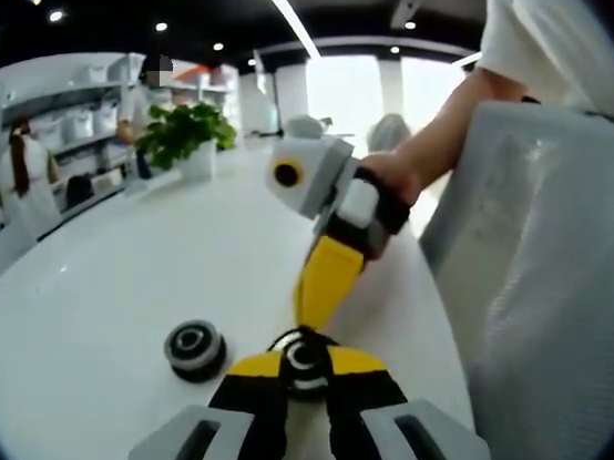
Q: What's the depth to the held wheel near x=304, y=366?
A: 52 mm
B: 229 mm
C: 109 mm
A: C: 109 mm
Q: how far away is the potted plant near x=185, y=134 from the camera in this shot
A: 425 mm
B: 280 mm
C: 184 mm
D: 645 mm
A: D: 645 mm
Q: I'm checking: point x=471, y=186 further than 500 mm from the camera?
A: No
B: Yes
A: A: No
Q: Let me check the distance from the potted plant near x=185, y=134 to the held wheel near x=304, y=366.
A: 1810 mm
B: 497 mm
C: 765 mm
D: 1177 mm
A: C: 765 mm
